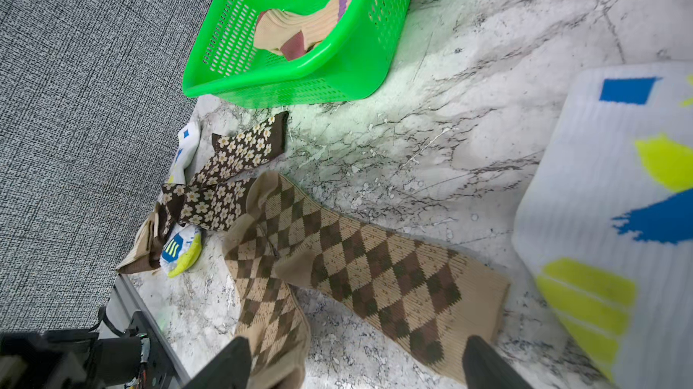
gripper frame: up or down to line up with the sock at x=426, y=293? down
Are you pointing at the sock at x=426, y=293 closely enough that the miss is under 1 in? no
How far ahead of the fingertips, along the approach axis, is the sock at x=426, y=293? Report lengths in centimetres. 8.7 cm
